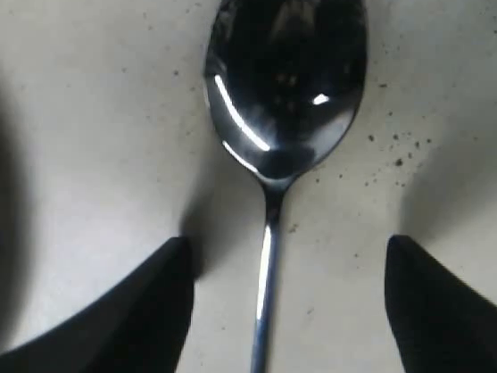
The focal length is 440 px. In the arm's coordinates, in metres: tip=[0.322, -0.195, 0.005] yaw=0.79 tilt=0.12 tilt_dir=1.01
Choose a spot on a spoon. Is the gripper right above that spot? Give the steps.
Spoon: pixel (286, 66)
Where the gripper would land: (287, 257)
Offset right in the image ≈ -0.002 m
Offset up in the image ≈ 0.056 m
Image right, in the arm's axes = (cos(yaw), sin(yaw)) = (cos(0.79), sin(0.79)) = (0.704, 0.710)
Image up, in the arm's axes = (-sin(yaw), cos(yaw)) = (-0.710, 0.704)
Move = offset right * image right + offset up * image up = -0.002 * (0.704, 0.710) + 0.056 * (-0.710, 0.704) = (-0.041, 0.038) m
New position = tip + move = (0.322, -0.195) + (-0.041, 0.038) = (0.281, -0.157) m
Distance to move = sqrt((-0.041)^2 + 0.038^2) = 0.056 m
Lined up (within 0.02 m)? 0.056 >= 0.02, so no
